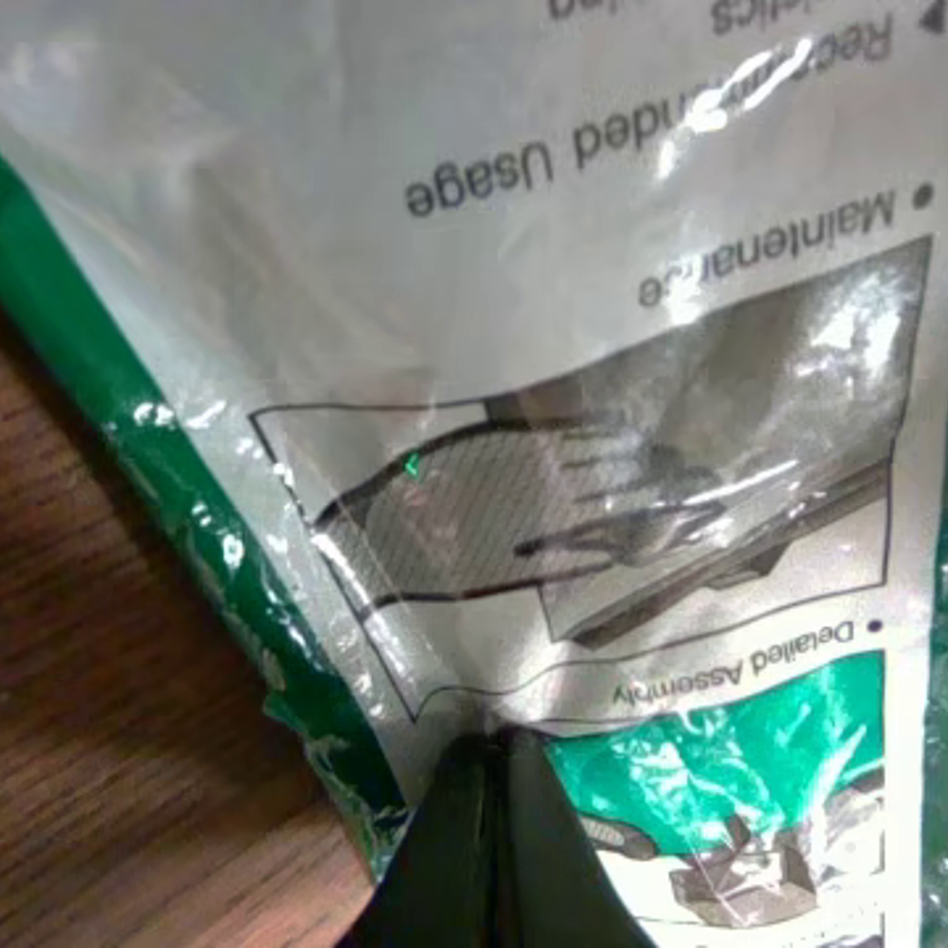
The package seen at <630, 338> right of the gripper?
A: Yes
B: No
A
In camera terms, does the TCP go up or down to point at the package seen at <630, 338>?
A: down
B: up
B
